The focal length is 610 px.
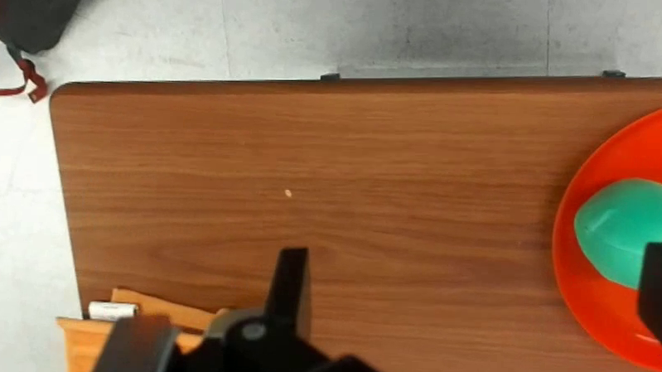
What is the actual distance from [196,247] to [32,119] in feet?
3.25

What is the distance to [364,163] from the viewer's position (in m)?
0.43

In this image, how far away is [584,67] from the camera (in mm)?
1051

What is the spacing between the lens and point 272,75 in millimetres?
1191

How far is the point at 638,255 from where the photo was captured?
341 mm

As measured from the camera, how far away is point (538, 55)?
1068 mm

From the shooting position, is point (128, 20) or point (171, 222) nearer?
point (171, 222)

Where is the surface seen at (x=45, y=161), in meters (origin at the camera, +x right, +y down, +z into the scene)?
(-0.596, -0.049, 1.322)

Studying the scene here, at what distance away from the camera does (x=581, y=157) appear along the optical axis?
38.8 cm

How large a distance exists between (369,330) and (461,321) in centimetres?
7.0

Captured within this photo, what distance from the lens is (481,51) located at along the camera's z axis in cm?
109.0

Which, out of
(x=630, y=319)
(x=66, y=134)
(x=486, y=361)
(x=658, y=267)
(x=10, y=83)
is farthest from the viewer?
(x=10, y=83)

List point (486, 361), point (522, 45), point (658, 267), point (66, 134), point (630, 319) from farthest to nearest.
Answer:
point (522, 45) > point (66, 134) > point (486, 361) > point (630, 319) > point (658, 267)

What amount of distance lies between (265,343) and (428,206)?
12.64 inches

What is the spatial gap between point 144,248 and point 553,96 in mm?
325

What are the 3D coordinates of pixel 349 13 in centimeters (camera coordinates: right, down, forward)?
(3.5, -31.8, 113.3)

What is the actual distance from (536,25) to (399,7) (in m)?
0.24

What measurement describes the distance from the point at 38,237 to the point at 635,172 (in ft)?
4.29

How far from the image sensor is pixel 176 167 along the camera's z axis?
1.518ft

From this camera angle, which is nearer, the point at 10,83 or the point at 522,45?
the point at 522,45

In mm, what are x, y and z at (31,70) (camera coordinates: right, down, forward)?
(-592, -228, 1259)

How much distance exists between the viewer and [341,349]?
466mm

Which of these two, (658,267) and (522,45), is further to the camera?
(522,45)
